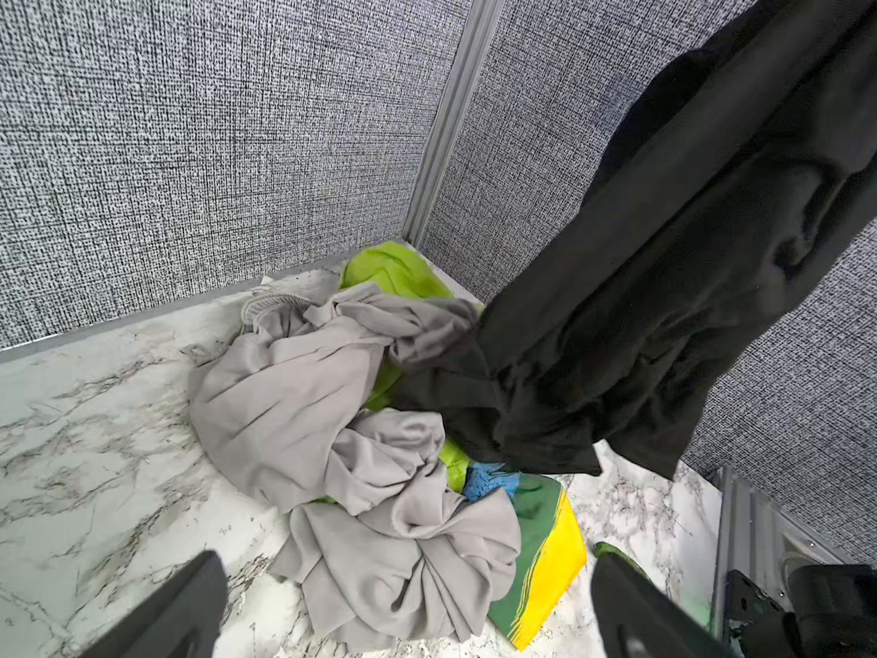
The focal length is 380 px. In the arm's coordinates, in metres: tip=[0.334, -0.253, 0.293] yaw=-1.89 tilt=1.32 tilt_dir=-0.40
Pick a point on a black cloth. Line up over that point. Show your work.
Black cloth: pixel (783, 130)
Spot straight below the gripper: below the image
Error right in the image ≈ 0.184 m
Error up in the image ≈ 0.189 m
Image right, in the arm's axes = (cos(yaw), sin(yaw)) = (cos(-1.89), sin(-1.89)) = (-0.314, -0.949)
Image up, in the arm's axes = (-sin(yaw), cos(yaw)) = (0.949, -0.314)
Move = error right * image right + error up * image up = 0.184 * (-0.314, -0.949) + 0.189 * (0.949, -0.314) = (0.122, -0.234) m
Goal = tip + move = (0.334, -0.253) + (0.122, -0.234) = (0.456, -0.487) m
Length of the move = sqrt(0.122^2 + (-0.234)^2) = 0.264 m
Lined up before the move (within 0.02 m)? 0.264 >= 0.02, so no
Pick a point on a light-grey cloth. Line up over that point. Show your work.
Light-grey cloth: pixel (401, 557)
Spot straight below the gripper: below the image
Error right in the image ≈ 0.077 m
Error up in the image ≈ 0.107 m
Image right, in the arm's axes = (cos(yaw), sin(yaw)) = (cos(-1.89), sin(-1.89)) = (-0.314, -0.949)
Image up, in the arm's axes = (-sin(yaw), cos(yaw)) = (0.949, -0.314)
Move = error right * image right + error up * image up = 0.077 * (-0.314, -0.949) + 0.107 * (0.949, -0.314) = (0.077, -0.107) m
Goal = tip + move = (0.334, -0.253) + (0.077, -0.107) = (0.411, -0.360) m
Length of the move = sqrt(0.077^2 + (-0.107)^2) = 0.132 m
Lined up before the move (within 0.02 m)? 0.132 >= 0.02, so no
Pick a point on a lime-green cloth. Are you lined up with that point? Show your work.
Lime-green cloth: pixel (389, 266)
Spot straight below the gripper: below the image
Error right in the image ≈ 0.034 m
Error up in the image ≈ 0.402 m
Image right, in the arm's axes = (cos(yaw), sin(yaw)) = (cos(-1.89), sin(-1.89)) = (-0.314, -0.949)
Image up, in the arm's axes = (-sin(yaw), cos(yaw)) = (0.949, -0.314)
Move = error right * image right + error up * image up = 0.034 * (-0.314, -0.949) + 0.402 * (0.949, -0.314) = (0.371, -0.158) m
Goal = tip + move = (0.334, -0.253) + (0.371, -0.158) = (0.705, -0.411) m
Length of the move = sqrt(0.371^2 + (-0.158)^2) = 0.403 m
Lined up (within 0.02 m)? 0.403 >= 0.02, so no
